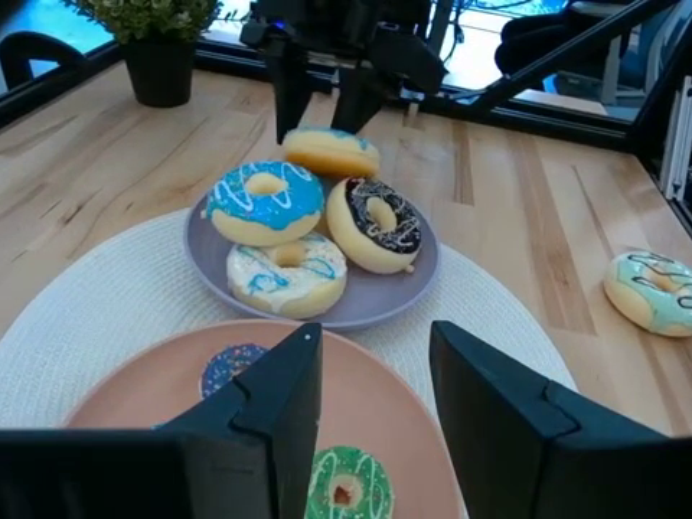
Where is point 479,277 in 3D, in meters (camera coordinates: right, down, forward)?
(0.111, 0.015, 0.392)

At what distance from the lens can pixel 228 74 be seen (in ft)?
2.146

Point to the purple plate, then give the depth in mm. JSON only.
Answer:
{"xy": [410, 293], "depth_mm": 342}

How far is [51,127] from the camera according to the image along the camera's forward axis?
48.0cm

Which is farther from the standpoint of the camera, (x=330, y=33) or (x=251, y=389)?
(x=330, y=33)

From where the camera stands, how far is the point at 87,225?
14.66 inches

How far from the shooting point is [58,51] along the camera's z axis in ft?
1.813

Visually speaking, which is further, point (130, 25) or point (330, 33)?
point (130, 25)

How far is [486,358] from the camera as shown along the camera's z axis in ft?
0.278

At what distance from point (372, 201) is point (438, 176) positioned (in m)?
0.177

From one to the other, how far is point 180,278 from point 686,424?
362 mm

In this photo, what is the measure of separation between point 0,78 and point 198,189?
37.8 cm

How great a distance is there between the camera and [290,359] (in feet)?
0.274

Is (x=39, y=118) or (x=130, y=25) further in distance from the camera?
(x=39, y=118)

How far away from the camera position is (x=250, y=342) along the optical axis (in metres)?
0.281

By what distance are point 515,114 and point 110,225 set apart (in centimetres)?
52.7

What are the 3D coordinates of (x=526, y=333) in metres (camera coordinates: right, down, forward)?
(0.135, 0.055, 0.349)

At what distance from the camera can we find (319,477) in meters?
0.225
